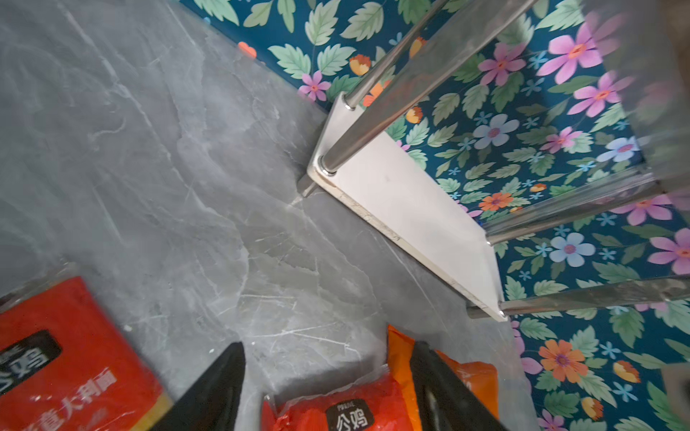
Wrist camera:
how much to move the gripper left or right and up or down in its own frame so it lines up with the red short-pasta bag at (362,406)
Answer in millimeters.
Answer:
Right by 30 millimeters; down by 187 millimeters.
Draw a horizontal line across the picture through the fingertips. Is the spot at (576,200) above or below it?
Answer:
Above.
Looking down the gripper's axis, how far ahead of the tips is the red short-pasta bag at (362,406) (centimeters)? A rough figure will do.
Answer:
8 centimeters.
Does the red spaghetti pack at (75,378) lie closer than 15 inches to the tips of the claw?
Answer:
Yes.
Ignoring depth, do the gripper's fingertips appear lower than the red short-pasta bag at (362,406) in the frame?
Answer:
No.
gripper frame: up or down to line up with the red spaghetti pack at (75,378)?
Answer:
Down.
